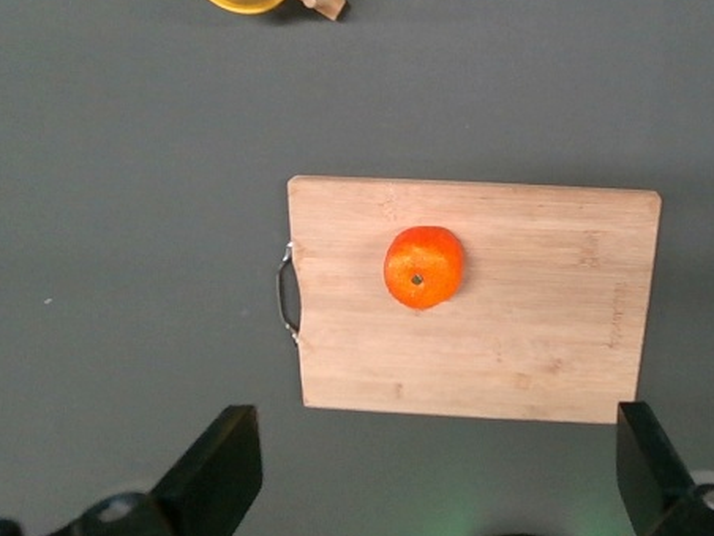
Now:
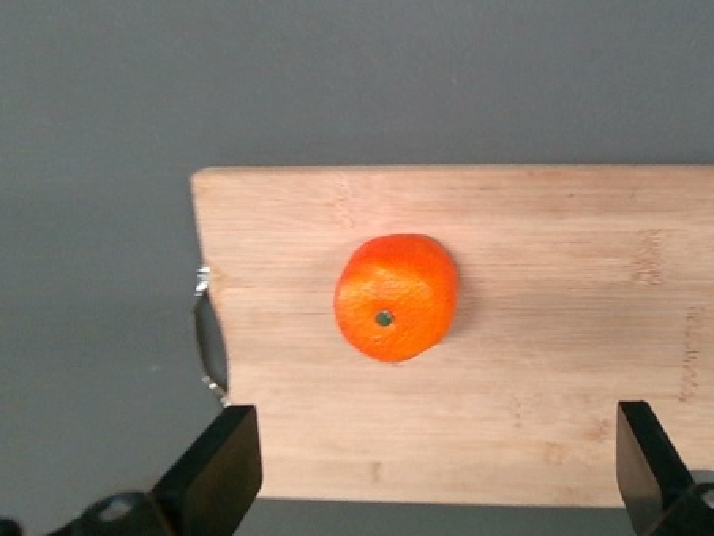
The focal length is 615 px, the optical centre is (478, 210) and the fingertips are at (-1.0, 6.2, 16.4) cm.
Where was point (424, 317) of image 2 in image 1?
[442, 280]
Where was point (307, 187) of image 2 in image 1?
[366, 192]
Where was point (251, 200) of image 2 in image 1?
[327, 198]
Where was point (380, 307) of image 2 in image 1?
[415, 272]
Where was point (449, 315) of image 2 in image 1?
[457, 281]
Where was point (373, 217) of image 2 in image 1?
[409, 214]
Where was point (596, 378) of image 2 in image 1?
[553, 329]
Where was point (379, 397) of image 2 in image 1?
[405, 337]
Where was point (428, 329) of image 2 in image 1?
[444, 289]
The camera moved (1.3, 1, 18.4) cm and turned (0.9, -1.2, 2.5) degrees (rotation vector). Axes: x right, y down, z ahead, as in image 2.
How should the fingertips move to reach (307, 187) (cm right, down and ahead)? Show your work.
Match in image 1: (366, 192)
Lens distortion: small
Without the rotation = (366, 192) rotated by (-0.9, 1.2, -2.5) degrees = (379, 206)
Shift in x = 379 − 307 = 72 px
Pixels from centre = 379 − 478 = -99 px
Depth = (focal length × move right − pixels from centre × move ahead) ÷ shift = (615 × 1.3 − (-99) × 18.4) ÷ 72 = (799.5 − (-1821.6)) ÷ 72 = 2621.1 ÷ 72 = 36.4 cm
Right of the camera = (x − centre x) × depth ÷ focal length = (307 − 478) × 36.4 ÷ 615 = -10.1 cm
Down from the camera = (y − centre y) × depth ÷ focal length = (187 − 210) × 36.4 ÷ 615 = -1.4 cm
Offset = (right, down, depth) − fingertips = (-10.1, -1.4, 36.4) − (-1.0, 6.2, 16.4) = (-9.1, -7.6, 20.0) cm
Between the fingers? no
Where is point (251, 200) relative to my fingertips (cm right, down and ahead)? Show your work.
Match in image 1: (327, 198)
Lens distortion: small
Without the rotation = (327, 198) rotated by (-0.9, 1.2, -2.5) degrees = (340, 214)
Shift in x = 340 − 251 = 89 px
Pixels from centre = 340 − 478 = -138 px
Depth = (focal length × move right − pixels from centre × move ahead) ÷ shift = (615 × 1.3 − (-138) × 18.4) ÷ 89 = (799.5 − (-2539.2)) ÷ 89 = 3338.7 ÷ 89 = 37.5 cm
Right of the camera = (x − centre x) × depth ÷ focal length = (251 − 478) × 37.5 ÷ 615 = -13.8 cm
Down from the camera = (y − centre y) × depth ÷ focal length = (200 − 210) × 37.5 ÷ 615 = -0.6 cm
Offset = (right, down, depth) − fingertips = (-13.8, -0.6, 37.5) − (-1.0, 6.2, 16.4) = (-12.8, -6.8, 21.1) cm
Between the fingers? no
